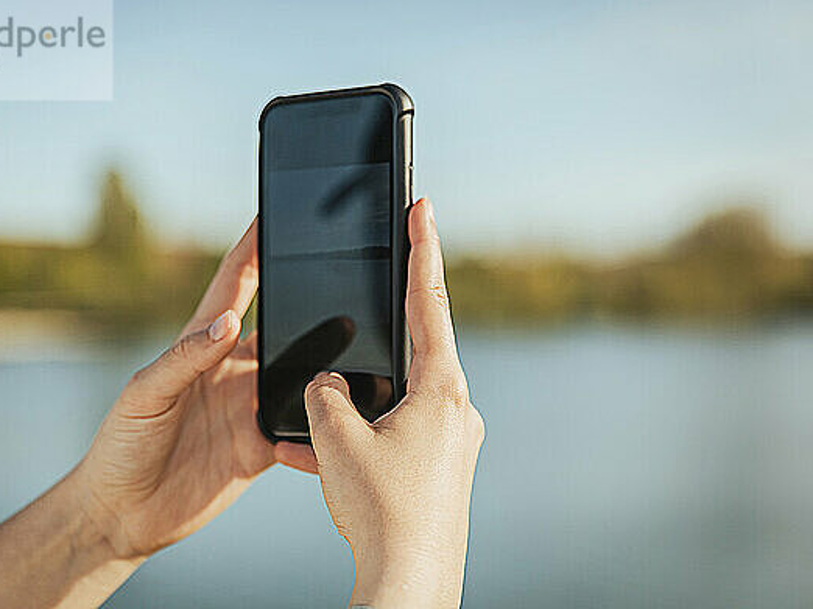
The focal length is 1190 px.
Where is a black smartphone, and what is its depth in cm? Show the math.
Location: (334, 249)
Endpoints: (309, 440), (343, 91)
Span in pixels = √((343 − 309)² + (440 − 91)²) = 351 px
Actual span ≈ 15.0 cm
Distance = focal length × actual span ÷ span in pixels = 1190 × 15.0 ÷ 351 = 50.9 cm
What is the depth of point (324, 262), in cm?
51.4
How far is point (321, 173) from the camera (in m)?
0.512
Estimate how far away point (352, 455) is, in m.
0.389
